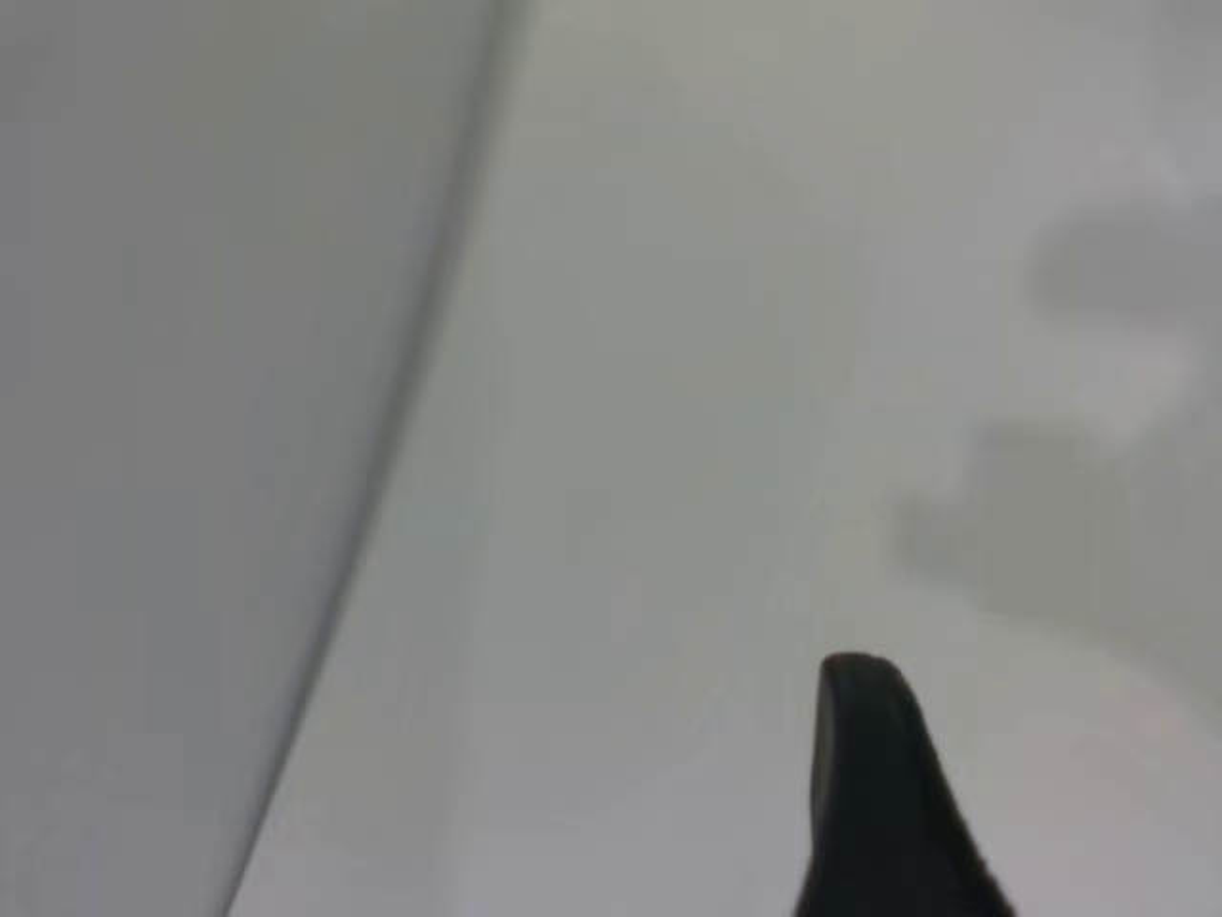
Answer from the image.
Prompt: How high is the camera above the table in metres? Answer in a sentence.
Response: The lens's height over the table is 0.366 m.

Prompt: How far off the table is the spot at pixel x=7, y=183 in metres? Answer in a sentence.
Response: Relative to the table, the height of the spot at pixel x=7, y=183 is 0.108 m.

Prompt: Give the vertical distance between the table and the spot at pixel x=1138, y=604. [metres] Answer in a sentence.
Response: Measured up from the table, the spot at pixel x=1138, y=604 is at 0.000 m.

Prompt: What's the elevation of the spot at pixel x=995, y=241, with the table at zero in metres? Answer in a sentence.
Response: The spot at pixel x=995, y=241 is 0.000 m above the table.

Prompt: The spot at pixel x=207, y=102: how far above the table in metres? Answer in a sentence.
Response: The spot at pixel x=207, y=102 is 0.050 m above the table.

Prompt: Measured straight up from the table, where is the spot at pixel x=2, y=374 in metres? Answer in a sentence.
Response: The spot at pixel x=2, y=374 is 0.109 m above the table.

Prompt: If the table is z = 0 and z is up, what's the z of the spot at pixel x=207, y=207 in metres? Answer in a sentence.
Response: Relative to the table, the height of the spot at pixel x=207, y=207 is 0.047 m.

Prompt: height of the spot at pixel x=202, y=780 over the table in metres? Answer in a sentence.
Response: The spot at pixel x=202, y=780 is 0.031 m above the table.

